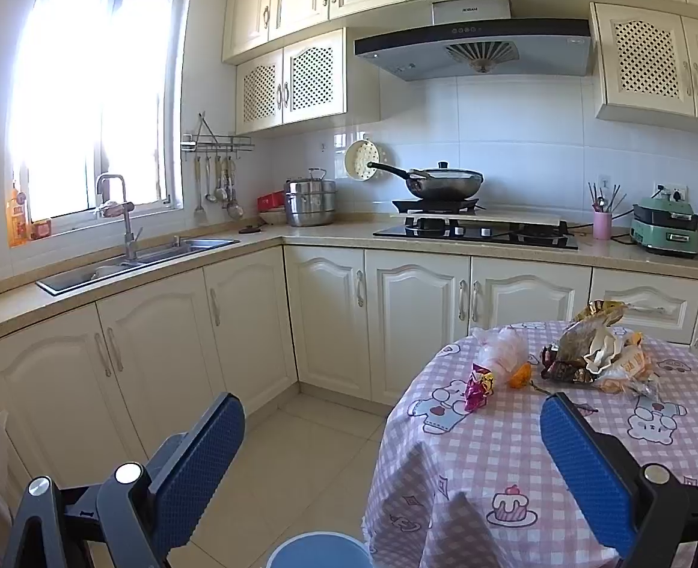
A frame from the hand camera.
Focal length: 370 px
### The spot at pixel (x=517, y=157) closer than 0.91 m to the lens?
No.

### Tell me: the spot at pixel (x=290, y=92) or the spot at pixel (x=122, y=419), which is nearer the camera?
spot at pixel (x=122, y=419)

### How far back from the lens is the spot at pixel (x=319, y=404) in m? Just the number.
1.69

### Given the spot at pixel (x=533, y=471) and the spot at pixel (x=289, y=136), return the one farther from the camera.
spot at pixel (x=289, y=136)

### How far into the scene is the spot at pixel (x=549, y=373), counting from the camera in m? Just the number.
0.49

